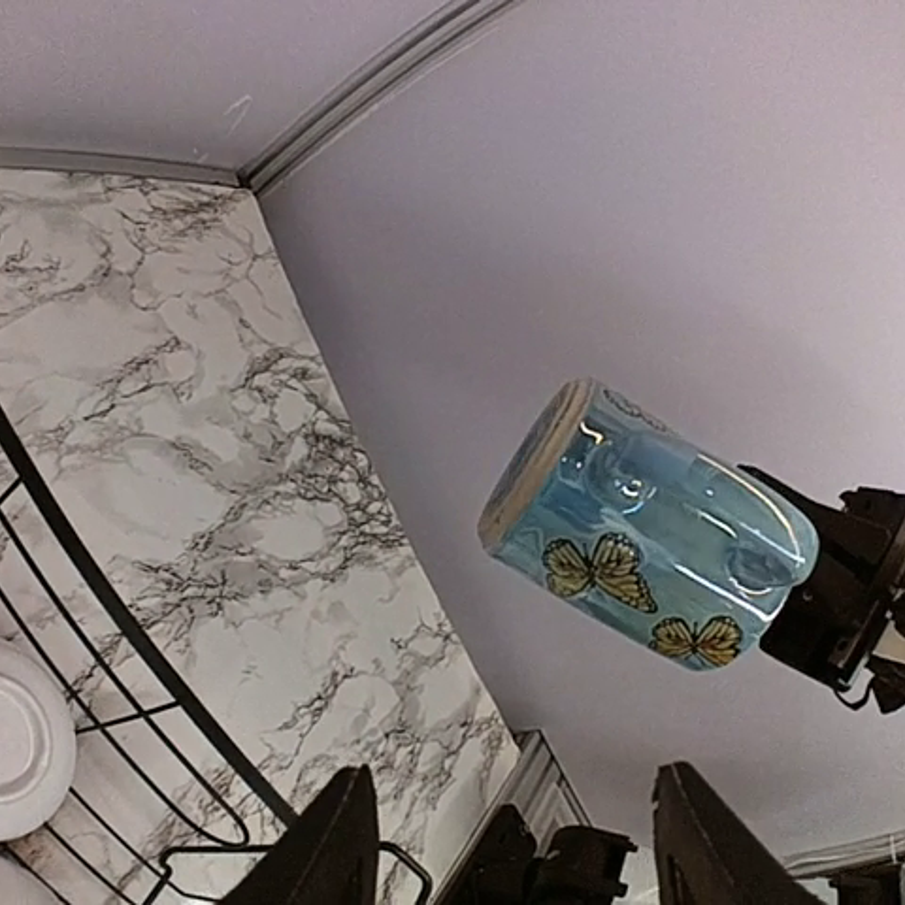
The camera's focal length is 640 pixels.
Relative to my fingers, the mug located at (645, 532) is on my right.
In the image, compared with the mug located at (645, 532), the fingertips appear lower.
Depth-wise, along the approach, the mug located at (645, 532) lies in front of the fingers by 13 cm.
